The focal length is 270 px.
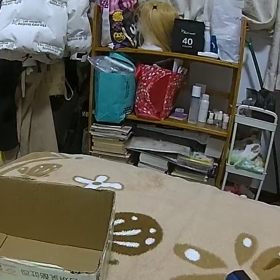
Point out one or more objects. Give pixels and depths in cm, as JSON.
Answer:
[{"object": "crowded wooden shelf", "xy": [197, 128], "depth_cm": 123.9}, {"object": "hanging white puffer jacket", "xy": [44, 22], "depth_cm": 94.2}, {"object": "tan fleece blanket", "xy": [264, 238], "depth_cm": 45.9}]

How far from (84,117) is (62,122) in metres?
0.119

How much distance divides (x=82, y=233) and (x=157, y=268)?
0.123 metres

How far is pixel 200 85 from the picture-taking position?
51.51 inches

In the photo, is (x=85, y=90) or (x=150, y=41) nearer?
(x=150, y=41)

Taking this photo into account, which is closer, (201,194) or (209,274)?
(209,274)

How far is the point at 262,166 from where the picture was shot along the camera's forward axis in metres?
1.148

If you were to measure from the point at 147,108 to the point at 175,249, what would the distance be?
3.032ft

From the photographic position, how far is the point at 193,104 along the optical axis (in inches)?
50.34

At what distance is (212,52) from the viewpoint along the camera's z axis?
1169 mm

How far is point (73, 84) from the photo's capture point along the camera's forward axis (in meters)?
1.384

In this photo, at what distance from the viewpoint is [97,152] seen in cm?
134.7

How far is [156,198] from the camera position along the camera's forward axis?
0.556 meters

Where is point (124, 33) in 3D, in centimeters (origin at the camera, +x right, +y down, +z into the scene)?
(-6.0, -52.1, 122.0)

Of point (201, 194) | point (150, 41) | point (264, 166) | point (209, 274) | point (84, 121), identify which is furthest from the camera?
point (84, 121)

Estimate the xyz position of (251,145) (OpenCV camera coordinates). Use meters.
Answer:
(0.534, 0.008, 1.198)

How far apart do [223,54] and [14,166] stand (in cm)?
97.1

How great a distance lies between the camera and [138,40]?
127.4 centimetres
